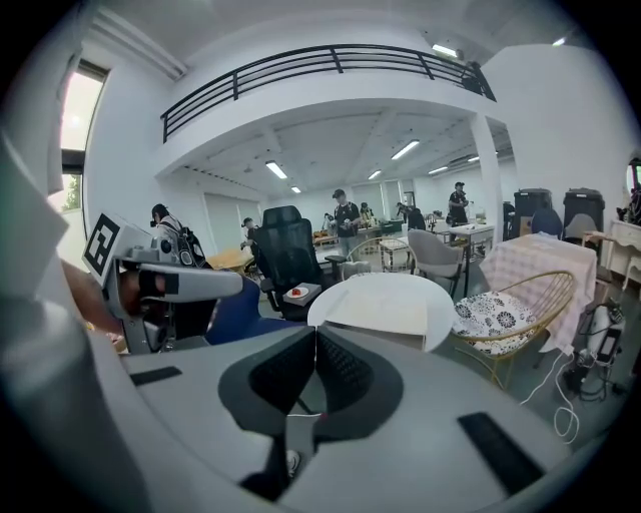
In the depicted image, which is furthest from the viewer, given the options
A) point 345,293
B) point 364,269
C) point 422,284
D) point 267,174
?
point 267,174

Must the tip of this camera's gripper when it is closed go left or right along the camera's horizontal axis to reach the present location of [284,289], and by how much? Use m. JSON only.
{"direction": "left", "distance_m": 0.295}

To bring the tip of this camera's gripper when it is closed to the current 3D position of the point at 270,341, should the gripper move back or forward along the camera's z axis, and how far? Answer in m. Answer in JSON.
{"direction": "back", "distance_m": 0.026}

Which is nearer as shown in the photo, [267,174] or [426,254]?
[426,254]

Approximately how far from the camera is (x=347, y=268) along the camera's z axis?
221.7 centimetres

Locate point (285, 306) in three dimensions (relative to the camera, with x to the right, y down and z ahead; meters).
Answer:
(-0.234, 0.368, 1.032)

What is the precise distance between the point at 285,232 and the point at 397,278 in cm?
100.0

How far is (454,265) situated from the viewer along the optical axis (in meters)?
0.896

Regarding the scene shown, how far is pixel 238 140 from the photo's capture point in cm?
207.4

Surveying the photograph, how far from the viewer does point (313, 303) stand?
23.79 inches

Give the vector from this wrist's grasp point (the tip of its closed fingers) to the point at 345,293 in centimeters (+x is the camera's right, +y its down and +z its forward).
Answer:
(8.8, 6.8, 35.3)

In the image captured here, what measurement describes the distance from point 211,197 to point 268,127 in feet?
8.301

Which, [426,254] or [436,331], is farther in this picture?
[426,254]

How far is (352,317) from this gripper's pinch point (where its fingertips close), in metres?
0.276

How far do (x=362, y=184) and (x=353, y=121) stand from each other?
10.942 feet

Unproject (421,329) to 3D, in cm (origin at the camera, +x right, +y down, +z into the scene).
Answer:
(20.3, 14.8, 24.9)

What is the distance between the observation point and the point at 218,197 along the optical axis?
3.647 meters

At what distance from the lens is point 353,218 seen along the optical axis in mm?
2534

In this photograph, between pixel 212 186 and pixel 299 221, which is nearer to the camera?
pixel 299 221

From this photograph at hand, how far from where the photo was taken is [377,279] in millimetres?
690

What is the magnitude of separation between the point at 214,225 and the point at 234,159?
1.693 meters

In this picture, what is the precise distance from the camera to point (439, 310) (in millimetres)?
371

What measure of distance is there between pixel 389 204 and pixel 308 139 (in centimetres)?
412.2

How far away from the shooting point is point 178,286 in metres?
0.100

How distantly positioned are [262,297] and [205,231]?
2.128m

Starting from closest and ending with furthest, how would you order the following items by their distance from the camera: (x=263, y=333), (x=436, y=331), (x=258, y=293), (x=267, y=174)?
1. (x=436, y=331)
2. (x=263, y=333)
3. (x=258, y=293)
4. (x=267, y=174)

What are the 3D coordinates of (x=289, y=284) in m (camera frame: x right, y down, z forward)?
(-0.259, 0.266, 1.328)
